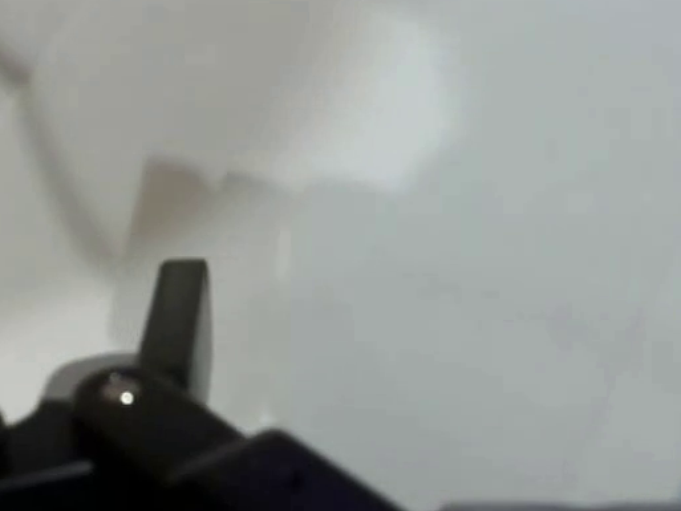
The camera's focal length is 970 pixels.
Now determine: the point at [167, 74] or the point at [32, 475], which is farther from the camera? The point at [167, 74].
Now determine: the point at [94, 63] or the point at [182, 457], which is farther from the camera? The point at [94, 63].
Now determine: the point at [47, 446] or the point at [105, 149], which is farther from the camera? The point at [105, 149].
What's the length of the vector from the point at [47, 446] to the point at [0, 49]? 18.6cm.
